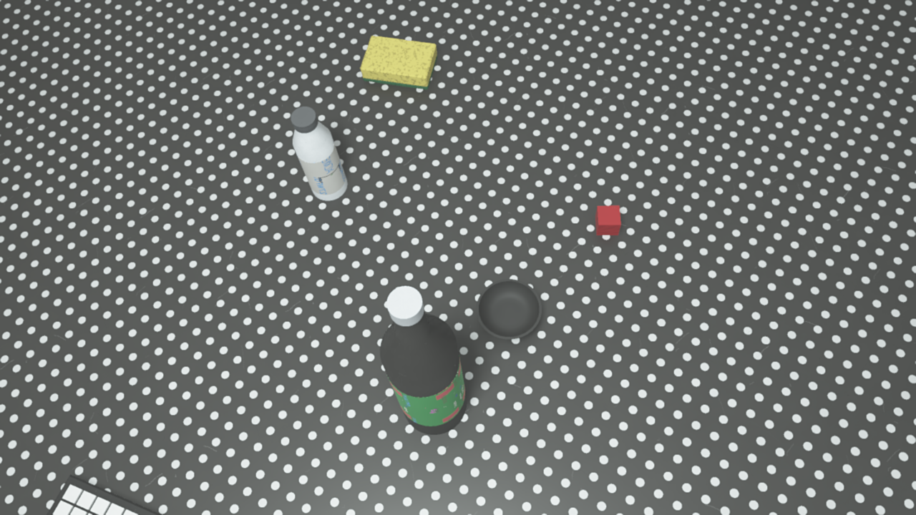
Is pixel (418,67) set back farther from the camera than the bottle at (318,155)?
Yes.
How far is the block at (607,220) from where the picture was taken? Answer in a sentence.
The camera is 101.0 centimeters from the block at (607,220).
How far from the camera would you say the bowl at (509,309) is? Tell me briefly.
Roughly 99.0 centimeters from the viewpoint.
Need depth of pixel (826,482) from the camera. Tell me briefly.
Somewhere near 88.0 centimeters.
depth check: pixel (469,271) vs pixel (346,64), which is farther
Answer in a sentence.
Pixel (346,64) sits farther back.
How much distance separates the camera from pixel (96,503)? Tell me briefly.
Looks like 90.0 centimeters.
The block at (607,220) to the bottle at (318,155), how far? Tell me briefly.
About 37.1 centimeters, straight-line.
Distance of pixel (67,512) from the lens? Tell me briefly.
Maybe 89.8 centimeters.
